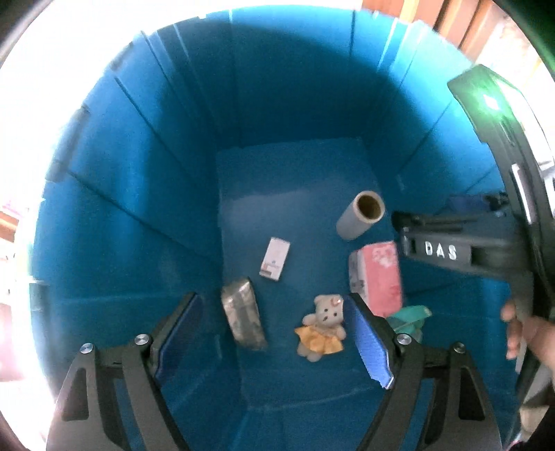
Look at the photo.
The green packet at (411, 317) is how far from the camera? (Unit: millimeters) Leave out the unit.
219

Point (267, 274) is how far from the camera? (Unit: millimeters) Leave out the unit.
320

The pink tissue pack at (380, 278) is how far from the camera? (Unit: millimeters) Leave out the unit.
264

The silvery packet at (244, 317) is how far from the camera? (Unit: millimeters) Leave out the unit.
278

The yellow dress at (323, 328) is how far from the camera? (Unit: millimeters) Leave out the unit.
297

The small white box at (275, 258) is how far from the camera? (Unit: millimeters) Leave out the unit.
326

